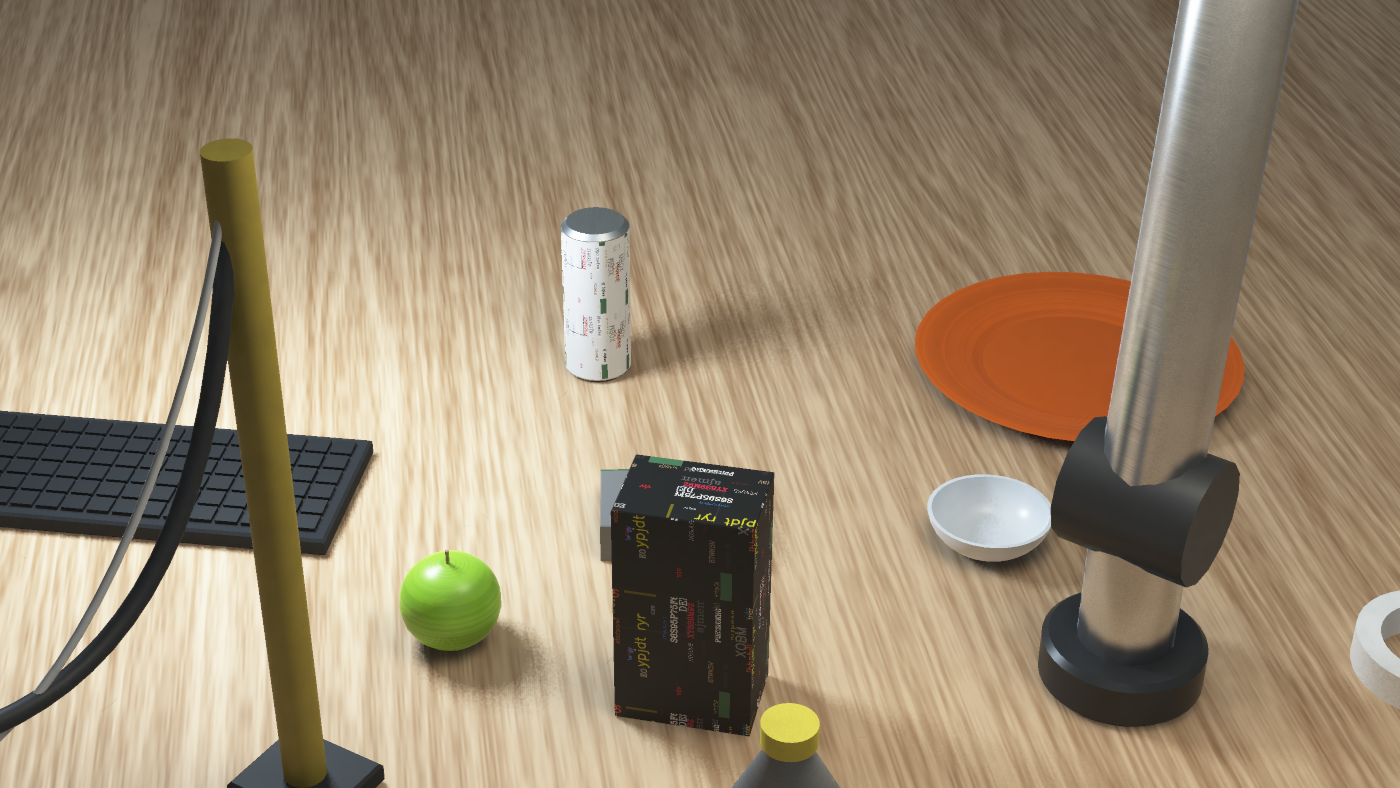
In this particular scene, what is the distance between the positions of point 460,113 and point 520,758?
0.948m

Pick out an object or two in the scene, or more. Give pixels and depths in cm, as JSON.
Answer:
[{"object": "plate", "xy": [1036, 350], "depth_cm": 173.0}, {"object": "box", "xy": [691, 593], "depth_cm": 128.9}]

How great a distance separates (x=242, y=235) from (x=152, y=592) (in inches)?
7.60

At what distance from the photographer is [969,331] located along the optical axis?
5.726ft

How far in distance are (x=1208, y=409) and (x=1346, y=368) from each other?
1.675ft

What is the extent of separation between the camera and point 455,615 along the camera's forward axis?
1.373 meters

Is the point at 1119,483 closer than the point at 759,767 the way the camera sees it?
No

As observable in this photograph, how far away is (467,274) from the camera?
1.839m

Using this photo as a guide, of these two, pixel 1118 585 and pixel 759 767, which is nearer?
pixel 759 767

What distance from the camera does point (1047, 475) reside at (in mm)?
1587

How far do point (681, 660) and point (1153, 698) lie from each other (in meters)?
0.299

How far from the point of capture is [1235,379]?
5.490 ft

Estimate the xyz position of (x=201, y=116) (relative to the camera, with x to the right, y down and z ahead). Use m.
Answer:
(-0.495, -0.276, 2.104)

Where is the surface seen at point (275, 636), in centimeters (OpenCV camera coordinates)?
(-24.4, 13.9, 121.6)

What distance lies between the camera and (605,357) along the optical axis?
1677mm

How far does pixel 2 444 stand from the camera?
5.194ft

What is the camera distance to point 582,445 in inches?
63.66

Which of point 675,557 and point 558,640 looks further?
point 558,640
